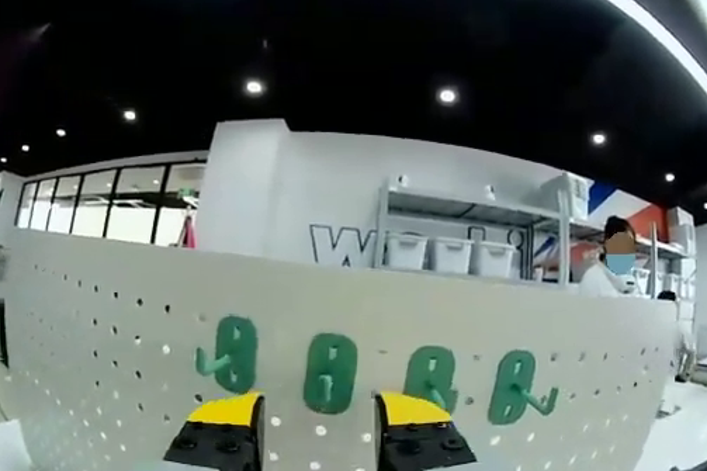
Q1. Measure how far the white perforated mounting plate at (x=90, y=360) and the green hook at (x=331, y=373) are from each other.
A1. 19.3 cm.

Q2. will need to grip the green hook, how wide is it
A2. 2.5 cm.

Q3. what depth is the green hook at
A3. 14.5 cm.

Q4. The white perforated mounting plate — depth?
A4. 17.6 cm.

